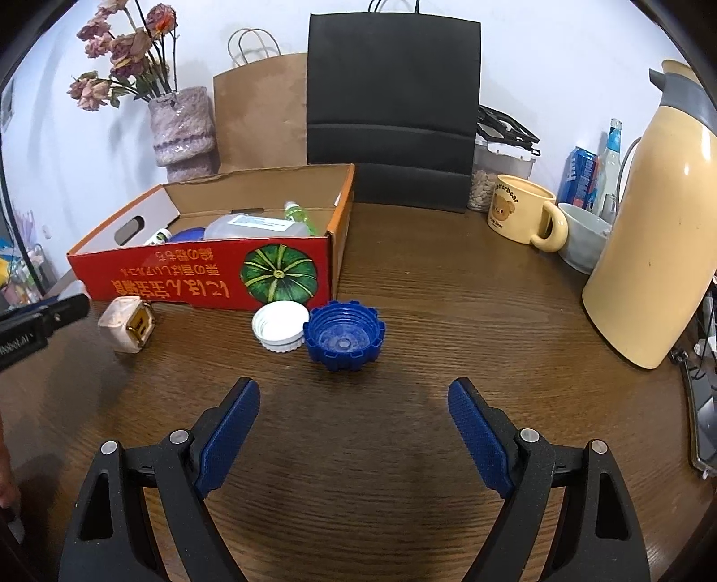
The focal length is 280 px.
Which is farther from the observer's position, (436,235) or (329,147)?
(329,147)

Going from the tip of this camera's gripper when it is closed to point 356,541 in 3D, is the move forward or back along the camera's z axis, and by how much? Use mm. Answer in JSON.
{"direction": "back", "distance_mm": 34}

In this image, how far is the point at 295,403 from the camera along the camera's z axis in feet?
0.512

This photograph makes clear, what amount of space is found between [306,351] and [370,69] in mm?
376

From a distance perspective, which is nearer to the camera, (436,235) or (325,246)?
(325,246)

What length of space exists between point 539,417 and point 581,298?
187 millimetres

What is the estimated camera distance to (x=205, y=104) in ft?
1.182

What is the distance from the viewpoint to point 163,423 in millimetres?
134

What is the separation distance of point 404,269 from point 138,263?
0.824 ft

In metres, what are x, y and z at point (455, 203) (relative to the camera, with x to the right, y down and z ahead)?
(0.156, -0.155, 0.384)

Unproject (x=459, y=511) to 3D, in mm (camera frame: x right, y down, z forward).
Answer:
(54, 107, 104)

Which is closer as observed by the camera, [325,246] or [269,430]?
[269,430]

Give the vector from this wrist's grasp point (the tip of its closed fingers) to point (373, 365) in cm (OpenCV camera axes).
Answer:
(1.1, 0.4, 5.0)

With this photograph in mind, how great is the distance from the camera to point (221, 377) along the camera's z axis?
0.547ft

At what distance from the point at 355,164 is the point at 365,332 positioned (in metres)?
0.298

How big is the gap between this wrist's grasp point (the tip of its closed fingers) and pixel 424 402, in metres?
0.056

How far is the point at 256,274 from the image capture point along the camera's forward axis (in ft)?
0.617

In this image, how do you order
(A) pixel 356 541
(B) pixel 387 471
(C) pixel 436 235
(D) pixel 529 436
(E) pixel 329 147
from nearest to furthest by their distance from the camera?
(D) pixel 529 436, (A) pixel 356 541, (B) pixel 387 471, (C) pixel 436 235, (E) pixel 329 147

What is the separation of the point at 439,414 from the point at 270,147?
463 millimetres

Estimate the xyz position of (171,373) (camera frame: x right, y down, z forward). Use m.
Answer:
(-0.134, 0.051, 0.165)

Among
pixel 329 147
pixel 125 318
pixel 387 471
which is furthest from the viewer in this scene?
pixel 329 147

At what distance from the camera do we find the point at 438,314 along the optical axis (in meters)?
0.217

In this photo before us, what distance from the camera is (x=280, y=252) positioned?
17.5 cm

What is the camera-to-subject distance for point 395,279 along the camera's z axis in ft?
0.829

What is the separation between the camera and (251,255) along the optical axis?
0.177 metres

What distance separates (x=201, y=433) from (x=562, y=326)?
10.97 inches

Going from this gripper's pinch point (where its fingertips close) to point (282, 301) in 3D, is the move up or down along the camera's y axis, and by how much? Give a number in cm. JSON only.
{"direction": "up", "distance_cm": 3.8}
